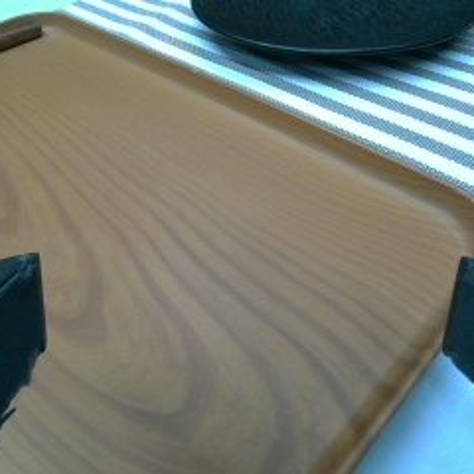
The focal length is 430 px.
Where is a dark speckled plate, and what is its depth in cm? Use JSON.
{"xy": [295, 26], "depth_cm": 30.6}
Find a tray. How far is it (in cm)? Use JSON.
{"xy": [249, 247], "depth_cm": 17.8}
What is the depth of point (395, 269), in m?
0.165
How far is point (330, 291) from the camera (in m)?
0.161
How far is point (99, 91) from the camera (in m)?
0.273
